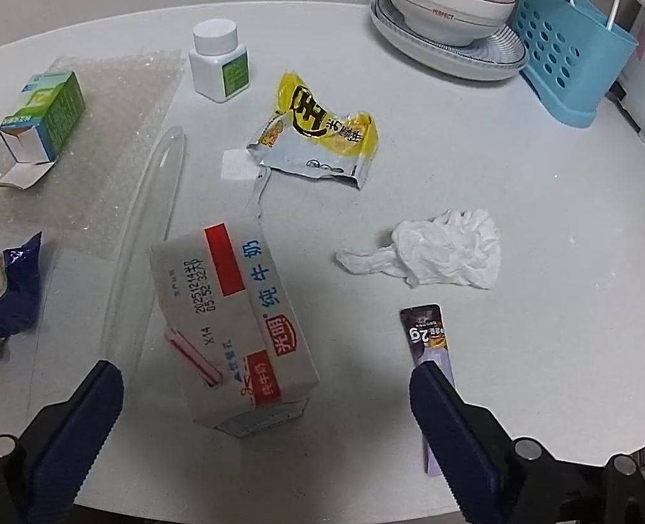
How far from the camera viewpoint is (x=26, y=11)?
1.123 feet

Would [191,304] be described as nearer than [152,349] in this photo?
Yes

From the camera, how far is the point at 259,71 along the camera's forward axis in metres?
0.341

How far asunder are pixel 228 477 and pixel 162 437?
0.043 metres

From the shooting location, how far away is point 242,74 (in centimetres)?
30.8

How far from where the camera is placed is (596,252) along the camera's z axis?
0.282m

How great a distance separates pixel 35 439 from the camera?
6.0 centimetres

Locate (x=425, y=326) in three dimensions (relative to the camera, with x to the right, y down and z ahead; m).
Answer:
(0.063, 0.039, 0.231)

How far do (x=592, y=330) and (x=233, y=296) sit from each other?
0.274 m

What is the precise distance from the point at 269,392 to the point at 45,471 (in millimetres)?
66

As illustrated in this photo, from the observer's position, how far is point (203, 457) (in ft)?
0.610

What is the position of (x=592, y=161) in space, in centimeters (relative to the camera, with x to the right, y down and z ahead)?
(29.7, -10.6, 34.0)

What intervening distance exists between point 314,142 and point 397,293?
0.128 meters

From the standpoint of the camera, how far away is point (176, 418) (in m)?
0.194

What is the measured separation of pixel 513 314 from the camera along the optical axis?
0.246 m

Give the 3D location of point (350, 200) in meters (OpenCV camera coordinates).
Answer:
(0.021, -0.043, 0.275)

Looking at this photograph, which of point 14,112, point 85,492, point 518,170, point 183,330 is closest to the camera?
point 183,330

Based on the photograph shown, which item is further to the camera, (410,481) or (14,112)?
(14,112)

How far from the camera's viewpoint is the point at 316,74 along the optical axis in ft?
1.133

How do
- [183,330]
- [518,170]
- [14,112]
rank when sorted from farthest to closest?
[518,170], [14,112], [183,330]

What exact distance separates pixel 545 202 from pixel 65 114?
420mm

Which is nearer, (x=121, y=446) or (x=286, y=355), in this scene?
(x=286, y=355)

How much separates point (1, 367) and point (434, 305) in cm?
28.9
